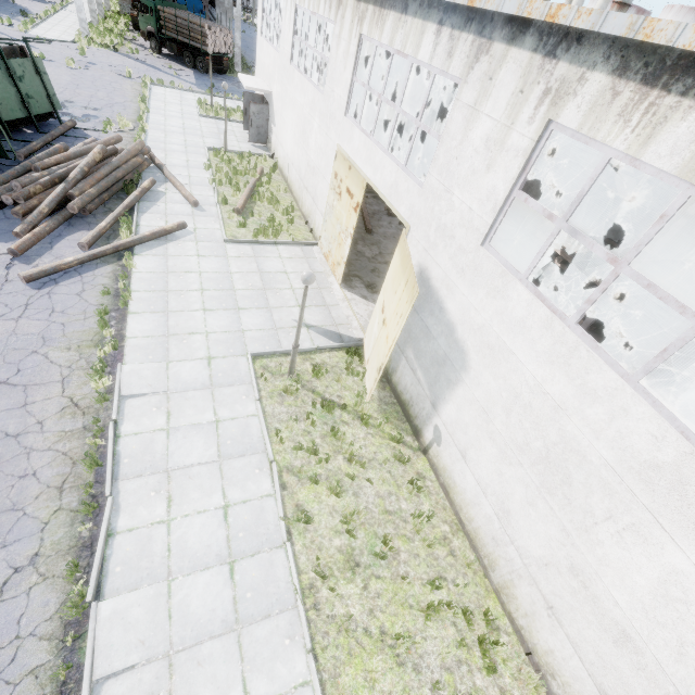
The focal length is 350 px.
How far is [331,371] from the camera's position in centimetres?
1008

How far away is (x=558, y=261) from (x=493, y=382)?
1184cm

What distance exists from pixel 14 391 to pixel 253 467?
17.9ft

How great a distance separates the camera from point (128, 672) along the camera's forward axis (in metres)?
5.08

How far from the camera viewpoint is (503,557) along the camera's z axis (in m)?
6.66

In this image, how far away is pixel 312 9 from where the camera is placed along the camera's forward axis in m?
13.3

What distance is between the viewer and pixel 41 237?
433 inches

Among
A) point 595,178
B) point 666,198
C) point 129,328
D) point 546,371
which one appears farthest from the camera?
point 666,198

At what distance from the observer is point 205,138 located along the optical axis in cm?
2080

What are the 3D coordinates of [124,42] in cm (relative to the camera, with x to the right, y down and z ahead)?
(-2139, -2920, 3331)

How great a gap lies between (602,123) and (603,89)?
0.41m

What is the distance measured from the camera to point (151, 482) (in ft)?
22.7

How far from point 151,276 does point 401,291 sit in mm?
8267

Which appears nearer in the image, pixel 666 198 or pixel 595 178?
pixel 595 178

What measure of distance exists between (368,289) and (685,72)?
32.9 feet

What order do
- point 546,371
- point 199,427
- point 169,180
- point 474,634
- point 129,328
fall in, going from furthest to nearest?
point 169,180 > point 129,328 > point 199,427 > point 474,634 > point 546,371

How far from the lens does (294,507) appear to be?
722cm

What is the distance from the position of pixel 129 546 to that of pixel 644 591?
785 cm

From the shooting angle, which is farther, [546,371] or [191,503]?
[191,503]

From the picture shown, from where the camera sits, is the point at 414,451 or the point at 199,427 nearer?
the point at 199,427

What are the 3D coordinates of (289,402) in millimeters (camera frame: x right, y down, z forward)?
(-1506, 1422, 9008)

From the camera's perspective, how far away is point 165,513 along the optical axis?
661cm

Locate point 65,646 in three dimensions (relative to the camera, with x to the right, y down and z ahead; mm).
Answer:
(-4150, 4406, 5117)
